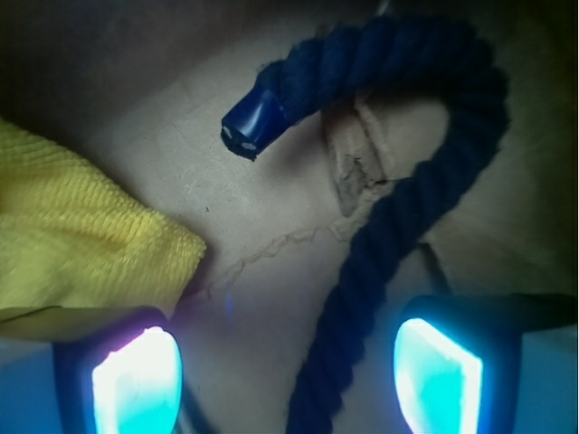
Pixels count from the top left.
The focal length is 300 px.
The actual distance between the surface at (71, 154) and the surface at (294, 293) is close to 3in.
The range from the camera to the surface at (175, 162) is 4in.
From the viewpoint of this photo, the surface at (361, 68) is 3in away.
The segment joining the surface at (361, 68) and the surface at (81, 260) has a length of 3in.
The distance of the surface at (479, 25) from the surface at (567, 195) is about 3in.
The camera sees the surface at (294, 293) at a depth of 4in.
Of the surface at (81, 260) and the surface at (567, 195), the one farther from the camera is the surface at (567, 195).
In camera coordinates, the surface at (479, 25) has a depth of 4in.
